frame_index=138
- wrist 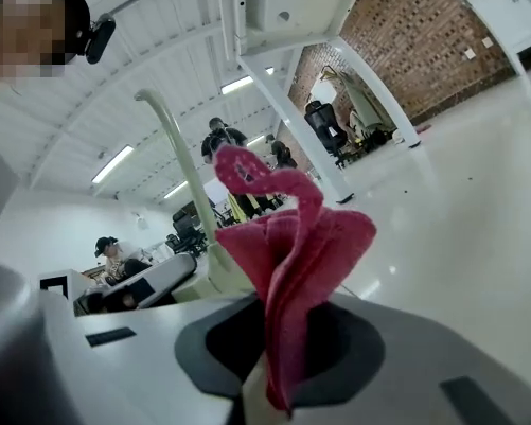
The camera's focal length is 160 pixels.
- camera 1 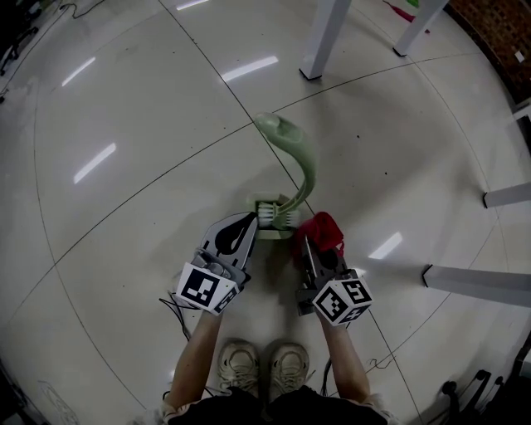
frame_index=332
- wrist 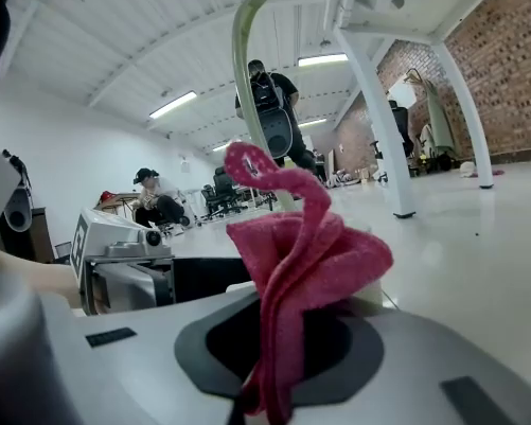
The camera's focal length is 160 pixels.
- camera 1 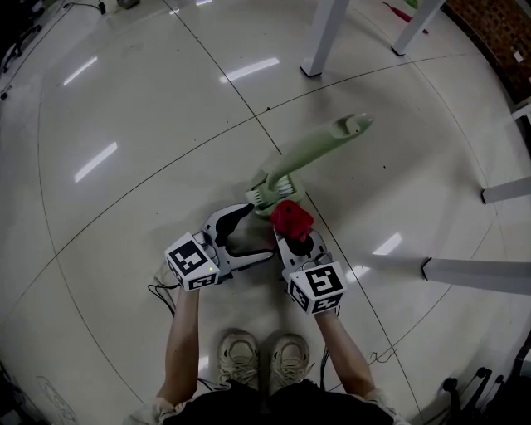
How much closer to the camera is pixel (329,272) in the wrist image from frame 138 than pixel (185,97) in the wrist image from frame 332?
8.4 feet.
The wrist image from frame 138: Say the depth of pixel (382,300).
Approx. 0.4 feet.
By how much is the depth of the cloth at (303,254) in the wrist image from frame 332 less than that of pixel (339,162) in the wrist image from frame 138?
7.5 feet.
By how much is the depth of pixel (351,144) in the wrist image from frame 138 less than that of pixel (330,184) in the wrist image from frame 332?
7.3 feet.
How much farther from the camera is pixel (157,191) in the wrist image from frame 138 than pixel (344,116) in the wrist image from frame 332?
2.6 feet.
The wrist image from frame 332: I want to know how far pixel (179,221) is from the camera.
Approx. 6.3 feet.
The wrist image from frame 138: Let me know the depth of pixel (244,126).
Approx. 16.8 feet.
